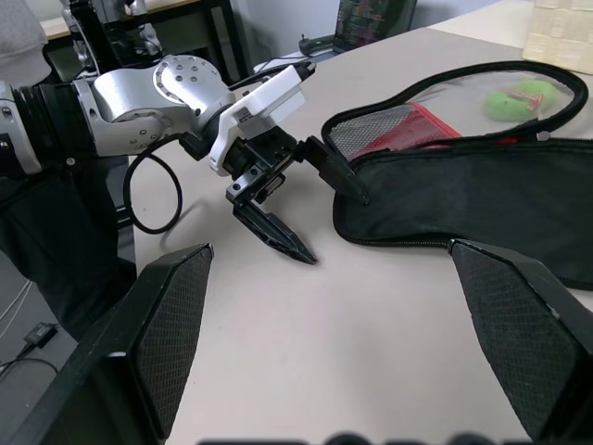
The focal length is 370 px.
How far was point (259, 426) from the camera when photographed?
0.197 meters

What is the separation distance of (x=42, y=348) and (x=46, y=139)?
108.6 cm

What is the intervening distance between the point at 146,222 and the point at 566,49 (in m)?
0.543

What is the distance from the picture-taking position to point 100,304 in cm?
78.9

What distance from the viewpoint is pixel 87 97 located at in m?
0.262

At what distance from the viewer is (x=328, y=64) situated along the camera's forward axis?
2.067 feet

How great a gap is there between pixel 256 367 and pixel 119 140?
7.73 inches

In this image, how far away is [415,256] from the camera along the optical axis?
268 millimetres

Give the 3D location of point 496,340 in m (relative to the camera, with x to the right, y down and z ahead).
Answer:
(0.046, 0.026, 0.080)

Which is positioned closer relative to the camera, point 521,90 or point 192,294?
point 192,294

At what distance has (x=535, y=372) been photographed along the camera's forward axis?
67 mm

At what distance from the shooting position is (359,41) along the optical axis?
1.066 m

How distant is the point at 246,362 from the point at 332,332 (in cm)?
5.7

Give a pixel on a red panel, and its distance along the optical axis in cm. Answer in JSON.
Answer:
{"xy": [409, 129], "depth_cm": 39.4}

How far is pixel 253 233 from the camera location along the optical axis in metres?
0.293

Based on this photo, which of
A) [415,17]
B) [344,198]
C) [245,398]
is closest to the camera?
[245,398]

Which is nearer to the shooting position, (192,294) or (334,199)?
(192,294)

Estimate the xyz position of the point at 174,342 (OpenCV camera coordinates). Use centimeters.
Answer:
(-2.4, 2.4, 7.3)
